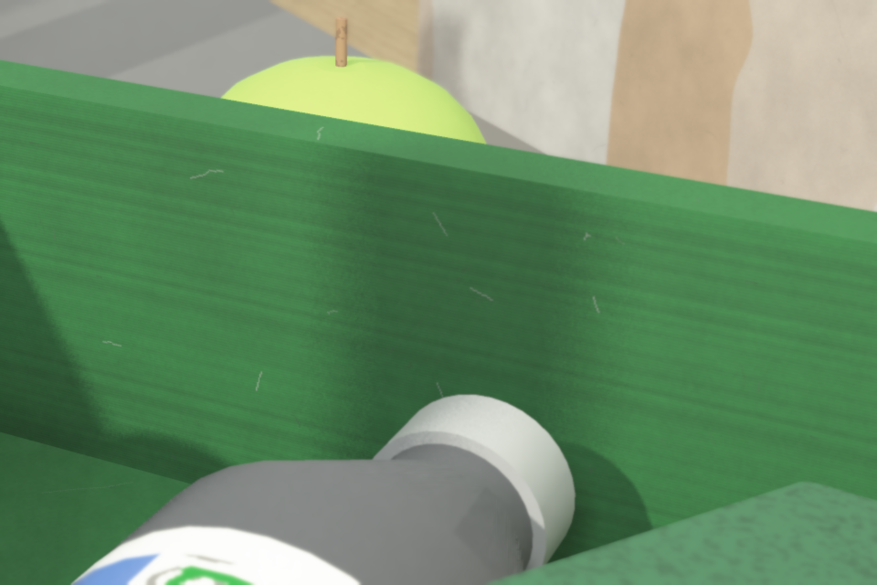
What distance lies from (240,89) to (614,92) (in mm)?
438

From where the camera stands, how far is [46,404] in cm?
30.9

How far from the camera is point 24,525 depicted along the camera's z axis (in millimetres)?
286

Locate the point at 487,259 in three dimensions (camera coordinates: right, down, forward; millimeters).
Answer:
(8, -5, 258)

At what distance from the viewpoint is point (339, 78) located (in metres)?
0.33

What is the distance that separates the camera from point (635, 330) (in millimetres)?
252

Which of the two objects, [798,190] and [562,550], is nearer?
[562,550]

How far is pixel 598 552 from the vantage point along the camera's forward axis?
143 millimetres

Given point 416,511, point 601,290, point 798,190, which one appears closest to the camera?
point 416,511

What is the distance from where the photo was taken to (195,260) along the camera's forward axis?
28.2 centimetres

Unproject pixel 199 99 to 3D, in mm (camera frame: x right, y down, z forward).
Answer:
(-42, -34, 283)

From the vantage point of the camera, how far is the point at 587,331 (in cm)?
25.6

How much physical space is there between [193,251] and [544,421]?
0.227ft

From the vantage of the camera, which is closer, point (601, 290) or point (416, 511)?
point (416, 511)

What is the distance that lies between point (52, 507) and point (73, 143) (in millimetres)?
66

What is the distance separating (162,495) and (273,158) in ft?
0.23

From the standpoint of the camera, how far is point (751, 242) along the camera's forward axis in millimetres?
239

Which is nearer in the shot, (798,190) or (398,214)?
(398,214)

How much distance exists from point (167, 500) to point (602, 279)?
9.7cm

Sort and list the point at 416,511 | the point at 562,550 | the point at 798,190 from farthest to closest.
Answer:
the point at 798,190
the point at 562,550
the point at 416,511

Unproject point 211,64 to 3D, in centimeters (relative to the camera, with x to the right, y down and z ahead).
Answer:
(-8.2, -8.3, 57.7)

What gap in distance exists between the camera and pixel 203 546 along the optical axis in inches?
6.89

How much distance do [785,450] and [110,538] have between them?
11.9 centimetres
